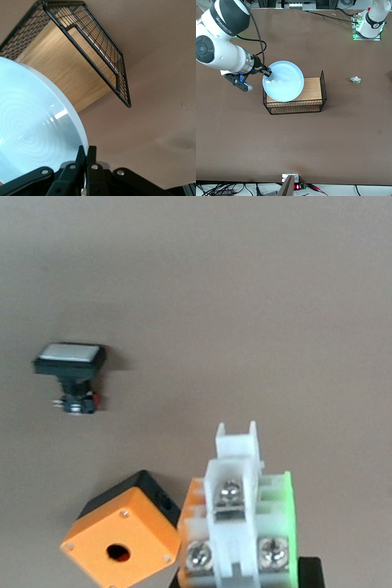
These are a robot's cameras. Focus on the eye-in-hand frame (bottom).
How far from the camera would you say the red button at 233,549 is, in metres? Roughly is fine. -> 0.12 metres
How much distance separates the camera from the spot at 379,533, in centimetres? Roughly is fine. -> 48 centimetres
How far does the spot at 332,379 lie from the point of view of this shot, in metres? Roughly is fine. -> 0.42 metres
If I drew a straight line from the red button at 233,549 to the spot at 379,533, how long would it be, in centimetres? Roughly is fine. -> 42 centimetres
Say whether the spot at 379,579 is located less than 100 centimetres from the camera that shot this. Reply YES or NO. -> YES
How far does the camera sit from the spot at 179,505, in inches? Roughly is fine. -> 20 inches
